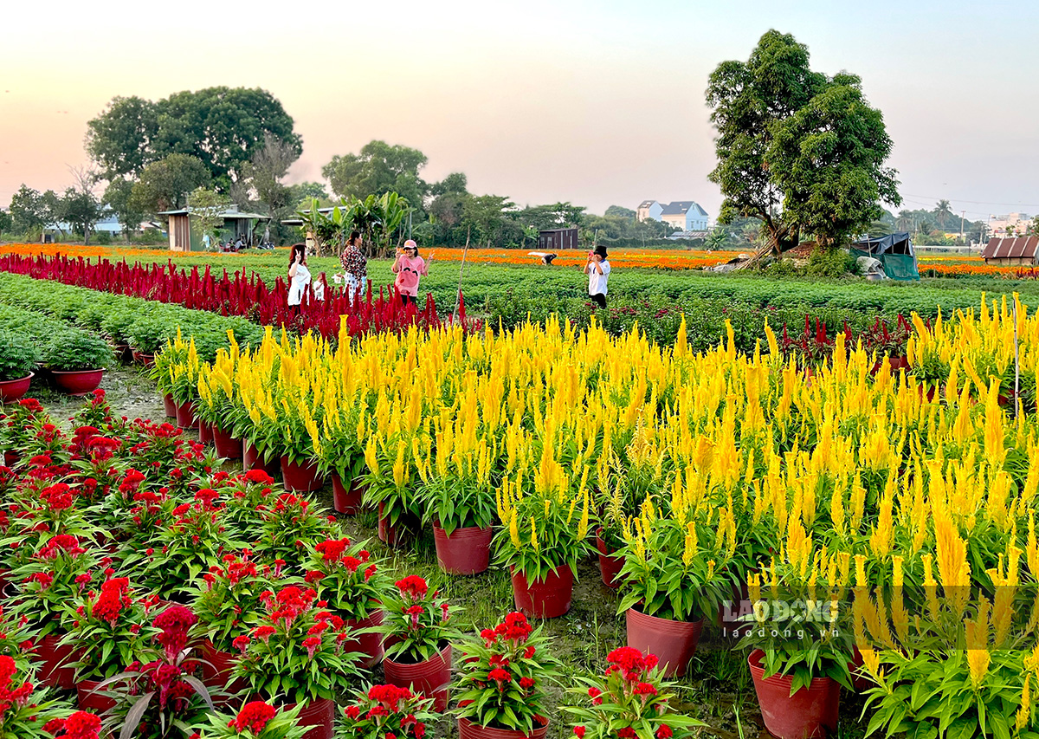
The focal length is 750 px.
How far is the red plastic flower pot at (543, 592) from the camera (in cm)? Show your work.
Edge pixels: (511, 580), (573, 580)
Actual size ≈ 28.3 cm
Apparent size = 573 - 511 = 62 px
Depth = focal length * actual size / apparent size = 750 * 28.3 / 62 = 342.3 cm
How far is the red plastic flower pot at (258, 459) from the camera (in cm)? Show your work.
Edge pixels: (242, 462), (279, 462)
Actual size ≈ 26.3 cm
Apparent size = 279 - 242 = 37 px
Depth = focal length * actual size / apparent size = 750 * 26.3 / 37 = 533.1 cm
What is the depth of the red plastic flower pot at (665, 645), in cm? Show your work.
Edge pixels: (626, 625), (702, 625)
Actual size ≈ 29.3 cm
Apparent size = 702 - 626 = 76 px
Depth = focal length * actual size / apparent size = 750 * 29.3 / 76 = 289.1 cm
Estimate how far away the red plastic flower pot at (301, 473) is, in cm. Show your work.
Edge pixels: (282, 475), (322, 475)
Actual size ≈ 26.5 cm
Apparent size = 322 - 282 = 40 px
Depth = focal length * actual size / apparent size = 750 * 26.5 / 40 = 496.9 cm
